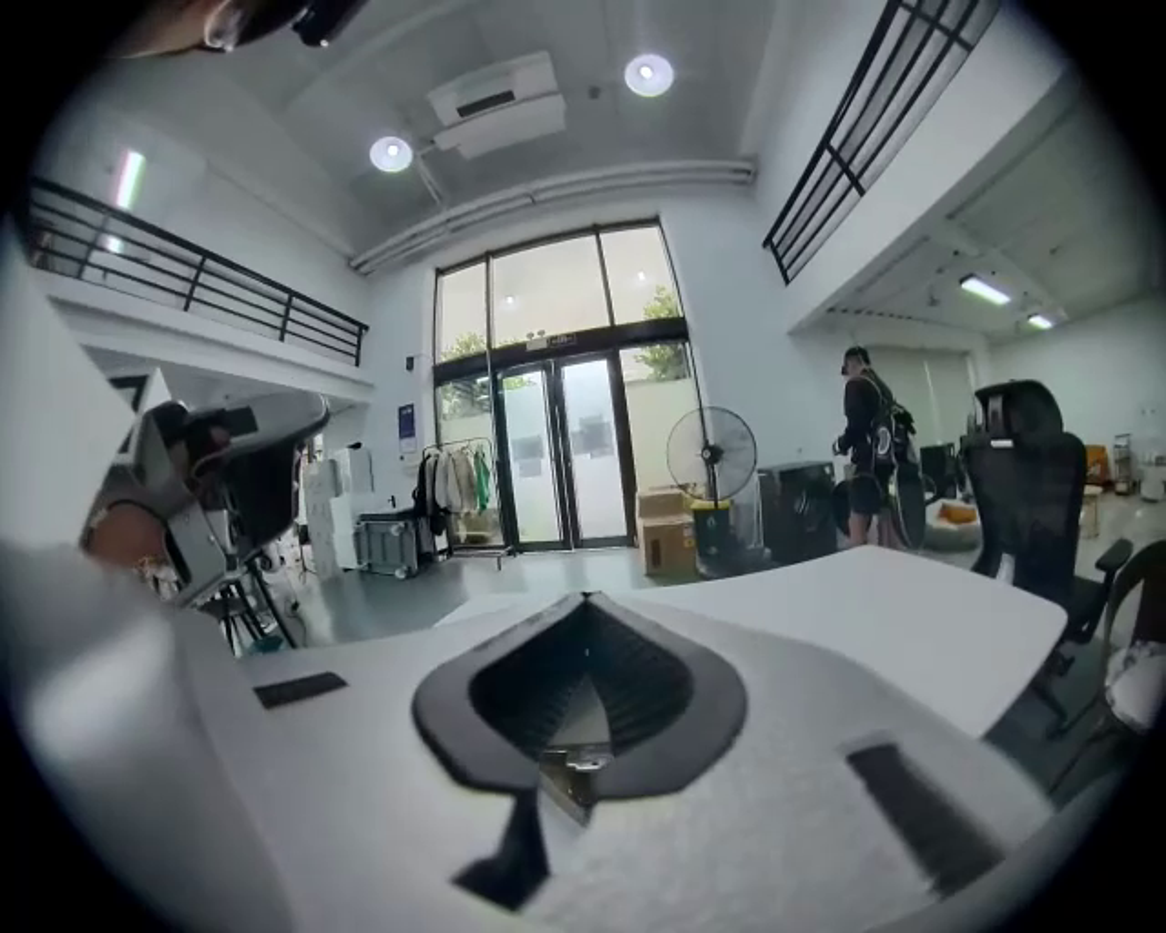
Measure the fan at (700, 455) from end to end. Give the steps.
Real size ≈ 76.5 cm
Edge pixels: (667, 455), (755, 455)
Apparent size = 755 − 667 = 88 px
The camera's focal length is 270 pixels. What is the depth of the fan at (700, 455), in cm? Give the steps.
Depth = focal length × real size / apparent size = 270 × 76.5 / 88 = 234.7 cm
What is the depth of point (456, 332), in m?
3.744
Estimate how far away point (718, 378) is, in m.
2.945
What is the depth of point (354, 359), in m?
3.444
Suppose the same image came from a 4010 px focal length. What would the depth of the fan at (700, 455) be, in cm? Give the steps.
Depth = focal length × real size / apparent size = 4010 × 76.5 / 88 = 3486.0 cm
